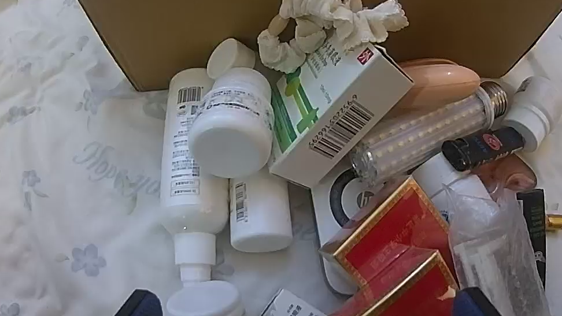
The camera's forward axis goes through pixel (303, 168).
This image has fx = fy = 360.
Please state where the white jar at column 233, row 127 is relative to the camera as three numbers (x, y, z) in millimeters, using axes x right, y down, z forward. (-31, -23, 149)
